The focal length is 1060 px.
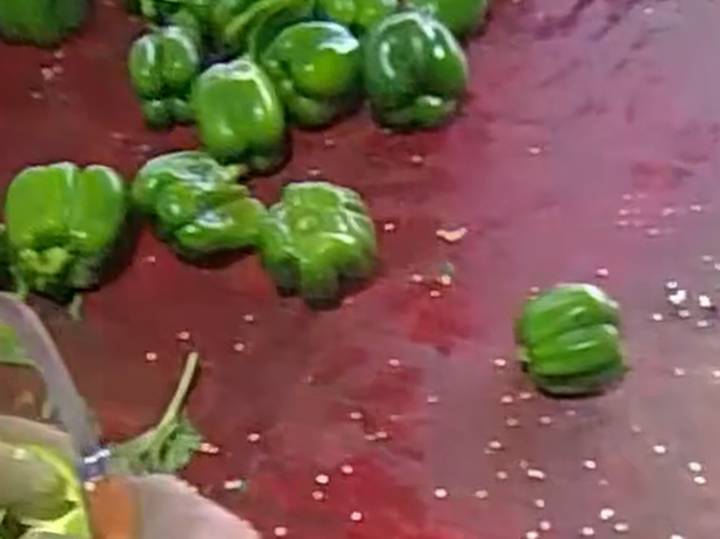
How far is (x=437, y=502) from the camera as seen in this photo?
609mm

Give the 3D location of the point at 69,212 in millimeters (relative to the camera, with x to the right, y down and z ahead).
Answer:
(-188, -37, 699)

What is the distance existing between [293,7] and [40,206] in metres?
0.255

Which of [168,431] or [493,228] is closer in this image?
[168,431]

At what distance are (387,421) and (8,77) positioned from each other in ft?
1.539

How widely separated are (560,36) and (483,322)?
292 millimetres

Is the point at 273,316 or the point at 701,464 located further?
the point at 273,316

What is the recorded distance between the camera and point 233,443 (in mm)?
652

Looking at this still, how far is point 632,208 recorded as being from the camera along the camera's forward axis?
0.732m

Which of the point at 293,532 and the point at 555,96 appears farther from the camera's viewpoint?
the point at 555,96

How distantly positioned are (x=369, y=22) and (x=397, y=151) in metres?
0.110

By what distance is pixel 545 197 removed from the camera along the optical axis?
0.750 meters

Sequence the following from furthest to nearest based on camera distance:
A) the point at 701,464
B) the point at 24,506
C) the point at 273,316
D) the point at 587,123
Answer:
the point at 587,123
the point at 273,316
the point at 701,464
the point at 24,506

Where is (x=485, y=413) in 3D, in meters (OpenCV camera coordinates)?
(0.077, 0.088, 0.641)

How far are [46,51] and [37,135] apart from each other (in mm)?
85

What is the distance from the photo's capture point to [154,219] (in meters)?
0.737

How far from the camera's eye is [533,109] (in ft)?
2.651

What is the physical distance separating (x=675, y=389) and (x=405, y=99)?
30.4cm

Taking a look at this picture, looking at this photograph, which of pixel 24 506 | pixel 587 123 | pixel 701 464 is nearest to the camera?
pixel 24 506

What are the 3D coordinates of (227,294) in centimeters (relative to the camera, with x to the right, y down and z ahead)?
(-9.0, 1.8, 73.0)

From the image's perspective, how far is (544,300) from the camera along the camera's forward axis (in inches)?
24.66

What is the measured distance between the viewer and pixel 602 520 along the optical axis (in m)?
0.587

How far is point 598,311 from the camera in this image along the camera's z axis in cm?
61.8
